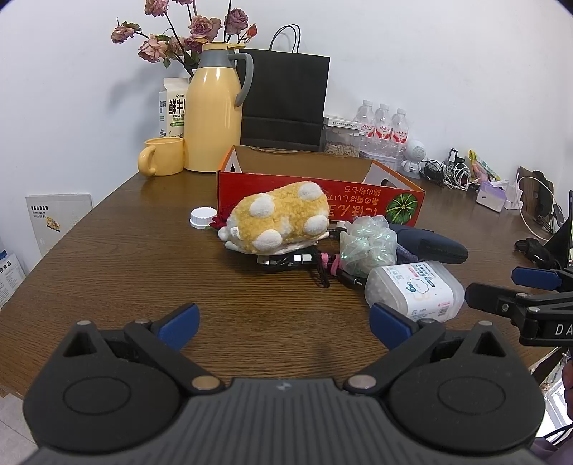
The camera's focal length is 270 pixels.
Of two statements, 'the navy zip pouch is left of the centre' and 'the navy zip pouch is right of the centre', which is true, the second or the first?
The second

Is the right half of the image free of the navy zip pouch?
No

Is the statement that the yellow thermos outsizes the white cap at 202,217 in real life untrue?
No

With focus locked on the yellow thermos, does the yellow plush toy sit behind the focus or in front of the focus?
In front of the focus

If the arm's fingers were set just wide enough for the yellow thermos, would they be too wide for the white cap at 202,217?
Yes

